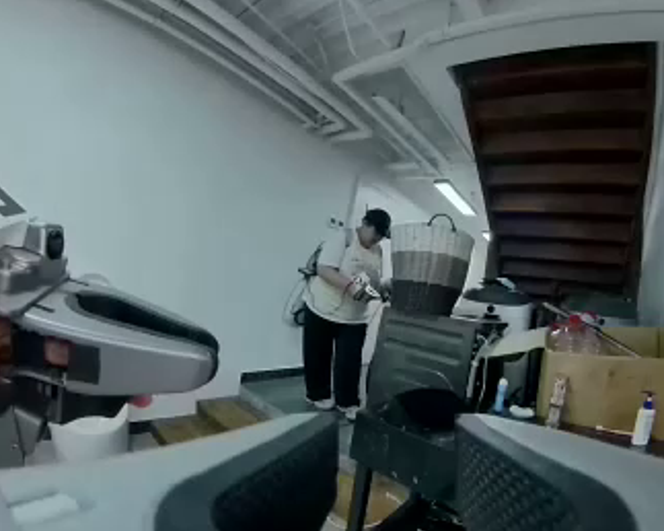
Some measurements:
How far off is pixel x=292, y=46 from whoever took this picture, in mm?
2117 mm

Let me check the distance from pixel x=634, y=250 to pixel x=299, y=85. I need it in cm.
303.3 cm

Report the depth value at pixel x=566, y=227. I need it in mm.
2144 mm

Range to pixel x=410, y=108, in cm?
250.7 cm

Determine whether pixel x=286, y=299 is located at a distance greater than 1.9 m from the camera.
yes

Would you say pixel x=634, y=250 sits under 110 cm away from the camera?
no

